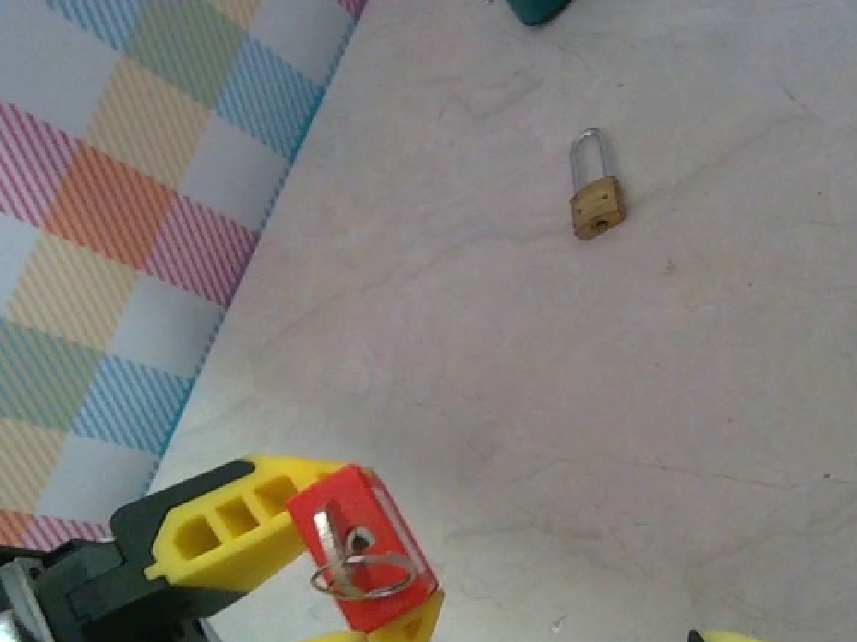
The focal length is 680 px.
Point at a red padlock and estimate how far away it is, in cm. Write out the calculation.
Pixel: (372, 564)
Edge pixels: (320, 482), (395, 617)
Size in the image = sqrt((395 - 320)^2 + (617 - 482)^2) = 154 px
True size ≈ 3.8 cm
Depth = focal length * true size / size in the image = 680 * 3.8 / 154 = 16.8 cm
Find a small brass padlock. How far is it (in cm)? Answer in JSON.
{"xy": [600, 201], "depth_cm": 37.4}
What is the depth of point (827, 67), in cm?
32.0
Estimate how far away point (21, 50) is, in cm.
55.9
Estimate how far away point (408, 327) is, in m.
0.474
